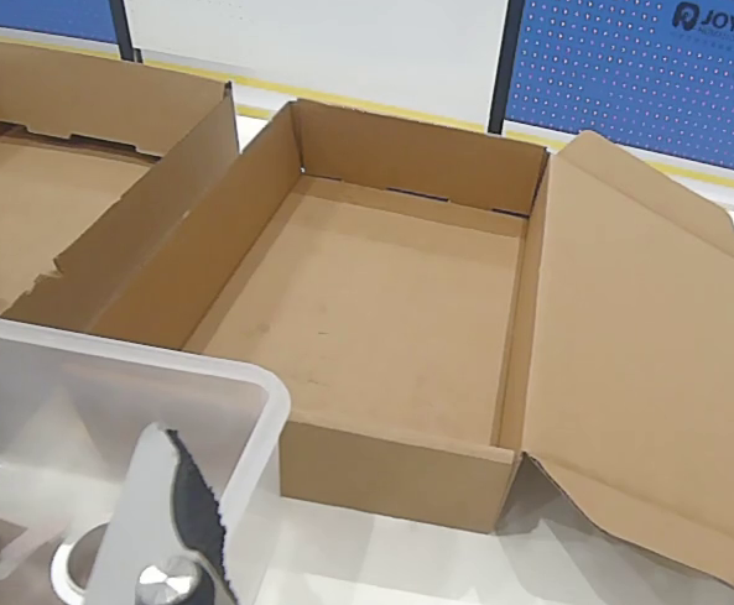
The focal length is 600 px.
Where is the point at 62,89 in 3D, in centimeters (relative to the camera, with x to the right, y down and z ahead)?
(-24.1, -16.9, 55.4)

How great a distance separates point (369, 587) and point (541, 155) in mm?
358

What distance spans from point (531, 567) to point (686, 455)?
0.330 ft

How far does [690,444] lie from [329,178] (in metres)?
0.378

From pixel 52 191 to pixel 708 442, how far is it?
19.99 inches

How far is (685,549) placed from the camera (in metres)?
0.217

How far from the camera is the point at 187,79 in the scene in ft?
1.737

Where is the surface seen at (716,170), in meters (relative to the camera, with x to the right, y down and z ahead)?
(1.397, -0.557, 2.253)

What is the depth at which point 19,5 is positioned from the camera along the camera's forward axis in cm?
274.4

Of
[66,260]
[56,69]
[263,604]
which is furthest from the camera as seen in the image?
[56,69]

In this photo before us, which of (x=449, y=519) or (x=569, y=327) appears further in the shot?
(x=569, y=327)

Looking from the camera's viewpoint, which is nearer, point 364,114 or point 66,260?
point 66,260

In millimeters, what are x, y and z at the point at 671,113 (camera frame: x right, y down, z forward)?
(1156, -740, 2195)

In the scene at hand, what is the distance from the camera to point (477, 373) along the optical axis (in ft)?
1.237

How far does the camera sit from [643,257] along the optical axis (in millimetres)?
409

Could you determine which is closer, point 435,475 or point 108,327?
point 435,475

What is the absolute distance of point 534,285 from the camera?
0.362 meters

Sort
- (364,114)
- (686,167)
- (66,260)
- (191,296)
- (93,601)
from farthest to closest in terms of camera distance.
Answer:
1. (686,167)
2. (364,114)
3. (191,296)
4. (66,260)
5. (93,601)

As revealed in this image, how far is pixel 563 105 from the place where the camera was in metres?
2.318

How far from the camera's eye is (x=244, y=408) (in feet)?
0.831

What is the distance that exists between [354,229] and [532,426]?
0.892ft

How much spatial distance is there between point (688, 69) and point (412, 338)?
7.267 ft

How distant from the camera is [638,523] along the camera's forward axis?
22.3 centimetres
